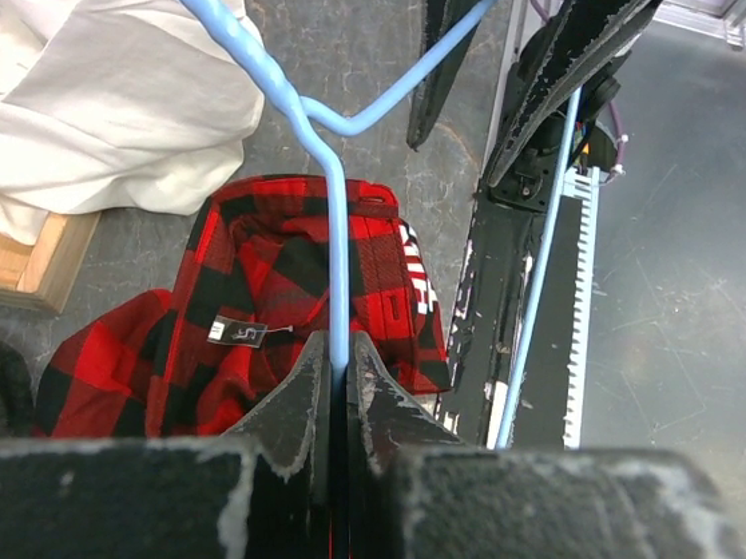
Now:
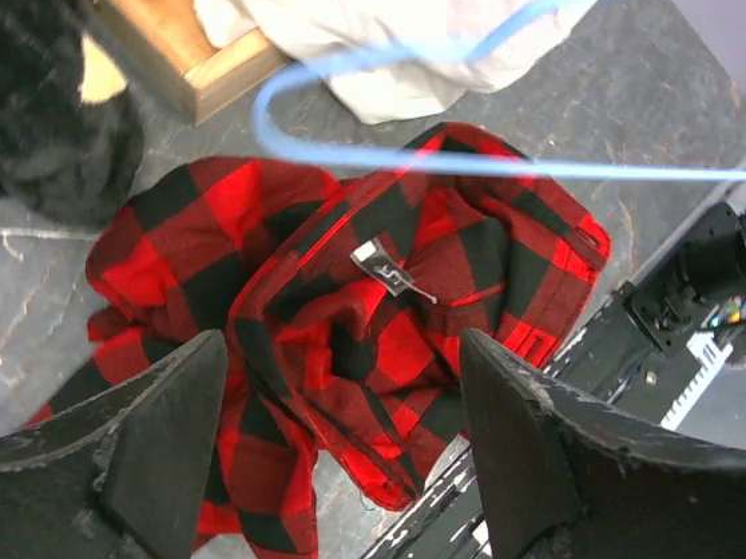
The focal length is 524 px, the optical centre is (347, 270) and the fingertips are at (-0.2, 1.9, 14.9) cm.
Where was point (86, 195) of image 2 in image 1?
out of view
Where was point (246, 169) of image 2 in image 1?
[93, 333]
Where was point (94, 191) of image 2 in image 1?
[1, 427]
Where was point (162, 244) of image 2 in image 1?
[68, 434]
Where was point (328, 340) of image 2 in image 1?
[240, 409]
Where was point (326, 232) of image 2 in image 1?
[171, 342]
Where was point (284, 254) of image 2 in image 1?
[149, 382]
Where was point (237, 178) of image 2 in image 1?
[90, 345]
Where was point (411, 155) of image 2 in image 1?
[200, 237]
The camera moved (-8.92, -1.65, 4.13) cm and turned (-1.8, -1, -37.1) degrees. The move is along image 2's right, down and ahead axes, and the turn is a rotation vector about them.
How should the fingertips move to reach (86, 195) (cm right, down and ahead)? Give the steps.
Match in image 1: out of view, so can't triangulate
Estimated depth ≈ 31.7 cm
Right of the camera ≈ -16.0 cm
Down from the camera ≈ -4.6 cm
Offset = (right, down, depth) - fingertips = (-16.0, -4.6, 31.7) - (-0.2, 1.9, 14.9) = (-15.8, -6.5, 16.8) cm
Between the fingers? no
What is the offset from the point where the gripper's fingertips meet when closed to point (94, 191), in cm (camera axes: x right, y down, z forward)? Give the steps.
Match in image 1: (1, 427)
Lens distortion: small
Corrected for the turn = (1, 427) rotated by (1.8, 1, 37.1) degrees = (-5, 175)
Shift in x = -5 - 94 = -99 px
Pixels from centre = -5 - 347 = -352 px
Depth = (focal length · move right - pixels from centre · move ahead) / shift = (524 · (-8.92) - (-352) · 4.13) / (-99) = (-4674.08 - (-1453.76)) / (-99) = -3220.32 / (-99) = 32.5 cm
Right of the camera ≈ -15.9 cm
Down from the camera ≈ -4.9 cm
Offset = (right, down, depth) - fingertips = (-15.9, -4.9, 32.5) - (-0.2, 1.9, 14.9) = (-15.7, -6.8, 17.6) cm
Between the fingers? no
